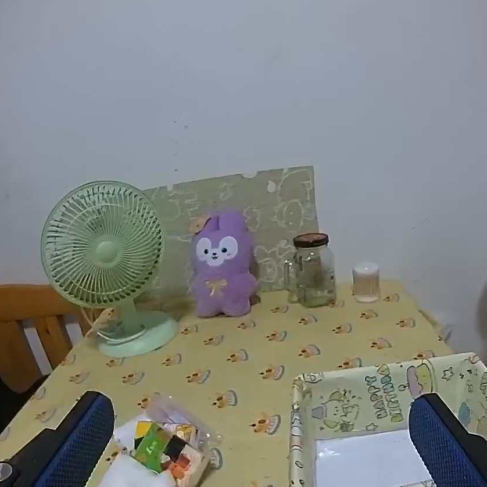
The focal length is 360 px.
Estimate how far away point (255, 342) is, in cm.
63.2
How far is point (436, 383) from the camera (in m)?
0.334
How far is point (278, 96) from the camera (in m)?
0.696
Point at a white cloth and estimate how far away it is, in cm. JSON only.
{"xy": [129, 484], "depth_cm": 30.4}
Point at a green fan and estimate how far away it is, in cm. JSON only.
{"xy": [103, 236], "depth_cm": 52.9}
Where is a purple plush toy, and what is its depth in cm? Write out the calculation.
Pixel: (222, 246)
Edges: (221, 211), (225, 314)
Size in pixels = sqrt((225 - 221)^2 + (314 - 211)^2) = 103 px
Physical size ≈ 22.2 cm
Depth = focal length * physical size / size in pixels = 360 * 22.2 / 103 = 77.6 cm
